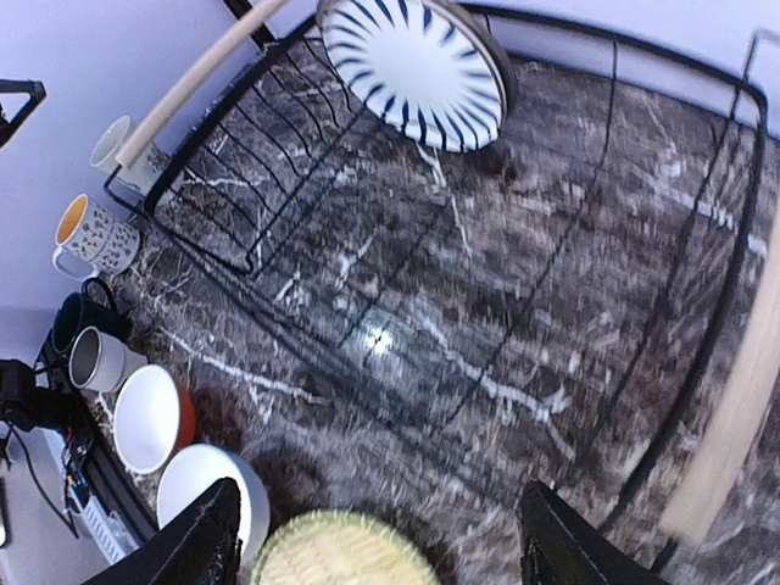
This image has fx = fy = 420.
<question>If the camera swivels sideways, in which direction, right or left, is the bowl seen at (155,411) lost before it is ever centred?</question>
<answer>right</answer>
<question>Which sideways error, left or right from the camera's view, does the wooden handle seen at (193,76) have when the gripper is the reference?</question>
<answer>left</answer>
<question>Which direction, left or right, would a camera pan that heads toward the wooden handle?</question>
<answer>left</answer>
<question>From the viewpoint of someone looking out from the camera, is the bowl seen at (155,411) on their left or right?</question>
<answer>left</answer>
